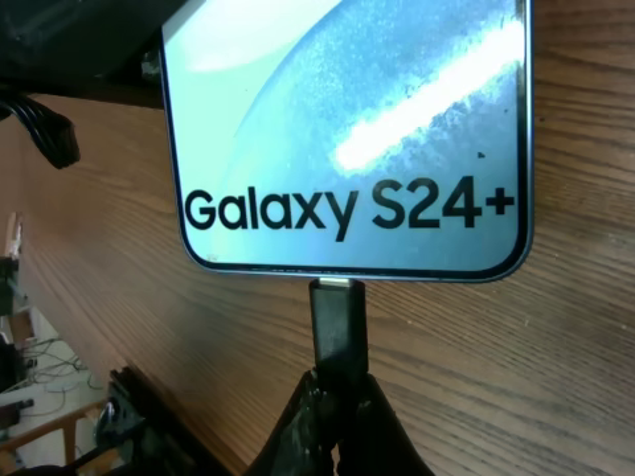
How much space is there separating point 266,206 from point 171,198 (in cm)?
37.7

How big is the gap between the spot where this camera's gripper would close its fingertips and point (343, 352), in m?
0.014

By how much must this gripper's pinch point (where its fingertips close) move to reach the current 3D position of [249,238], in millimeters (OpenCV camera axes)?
(-21, -34, -4)

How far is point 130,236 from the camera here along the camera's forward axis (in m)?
0.500

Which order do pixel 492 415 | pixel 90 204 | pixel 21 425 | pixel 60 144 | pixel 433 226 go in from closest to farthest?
1. pixel 433 226
2. pixel 60 144
3. pixel 492 415
4. pixel 90 204
5. pixel 21 425

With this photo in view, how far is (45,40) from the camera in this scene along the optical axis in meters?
0.086

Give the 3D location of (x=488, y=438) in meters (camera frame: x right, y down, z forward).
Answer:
(0.094, 0.110, 0.228)

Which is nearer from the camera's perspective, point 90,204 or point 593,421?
point 593,421

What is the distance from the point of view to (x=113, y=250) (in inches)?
20.88

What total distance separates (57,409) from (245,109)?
387.9cm

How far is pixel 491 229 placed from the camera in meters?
0.068

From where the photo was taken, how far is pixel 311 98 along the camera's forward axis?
78 millimetres

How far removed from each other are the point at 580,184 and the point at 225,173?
177mm

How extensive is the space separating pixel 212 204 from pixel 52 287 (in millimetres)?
700

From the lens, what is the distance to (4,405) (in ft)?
10.853

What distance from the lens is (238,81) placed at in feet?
0.279

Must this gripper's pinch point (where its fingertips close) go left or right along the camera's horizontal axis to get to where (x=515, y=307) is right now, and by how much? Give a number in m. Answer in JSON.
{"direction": "right", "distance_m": 0.096}

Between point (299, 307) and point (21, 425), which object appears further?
point (21, 425)

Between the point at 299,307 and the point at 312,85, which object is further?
the point at 299,307

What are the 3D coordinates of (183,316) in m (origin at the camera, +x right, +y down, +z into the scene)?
(-0.131, 0.077, 0.432)

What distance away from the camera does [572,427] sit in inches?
7.86

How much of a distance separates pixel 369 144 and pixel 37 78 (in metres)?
0.078

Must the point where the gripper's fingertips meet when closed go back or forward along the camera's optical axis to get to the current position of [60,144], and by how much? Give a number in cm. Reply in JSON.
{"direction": "forward", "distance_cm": 4.3}

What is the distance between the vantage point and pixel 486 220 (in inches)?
2.68

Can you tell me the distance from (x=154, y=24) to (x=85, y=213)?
55.7 centimetres

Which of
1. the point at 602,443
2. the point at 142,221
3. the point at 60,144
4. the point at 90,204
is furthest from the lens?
the point at 90,204

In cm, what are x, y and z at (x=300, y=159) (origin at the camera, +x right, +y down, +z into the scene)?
(-0.3, -1.5, 8.2)
